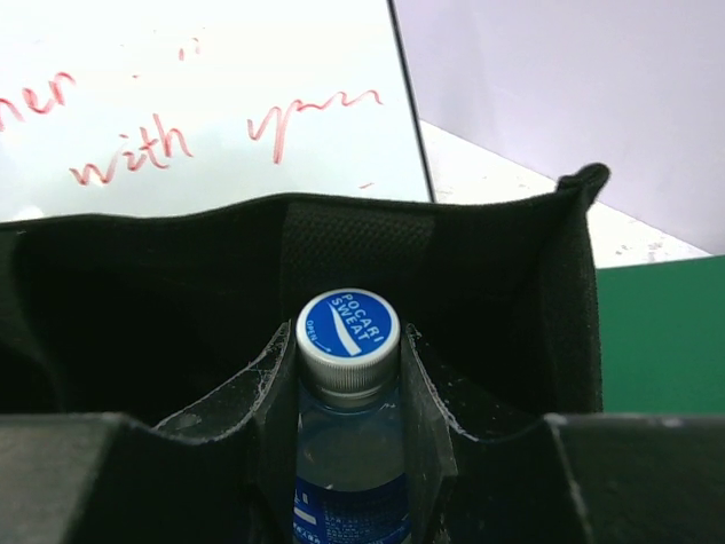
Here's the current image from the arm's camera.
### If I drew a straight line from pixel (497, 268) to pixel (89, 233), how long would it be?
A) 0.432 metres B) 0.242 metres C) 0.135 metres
C) 0.135 metres

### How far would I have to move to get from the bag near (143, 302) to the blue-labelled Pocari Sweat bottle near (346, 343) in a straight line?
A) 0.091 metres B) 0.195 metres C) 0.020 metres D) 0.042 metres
A) 0.091 metres

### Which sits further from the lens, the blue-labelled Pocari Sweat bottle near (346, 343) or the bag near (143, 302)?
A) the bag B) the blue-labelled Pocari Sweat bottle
A) the bag

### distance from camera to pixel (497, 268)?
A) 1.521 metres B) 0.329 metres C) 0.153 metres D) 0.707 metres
C) 0.153 metres

